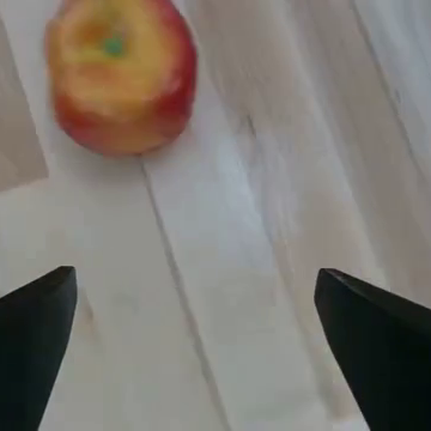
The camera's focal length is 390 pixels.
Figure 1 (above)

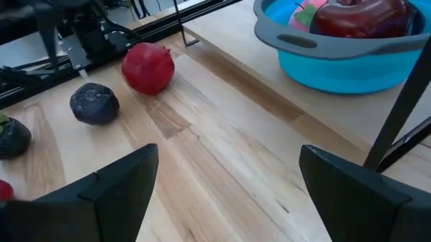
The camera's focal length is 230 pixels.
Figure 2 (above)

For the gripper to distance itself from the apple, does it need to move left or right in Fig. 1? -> right
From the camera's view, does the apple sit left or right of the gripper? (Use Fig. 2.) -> right
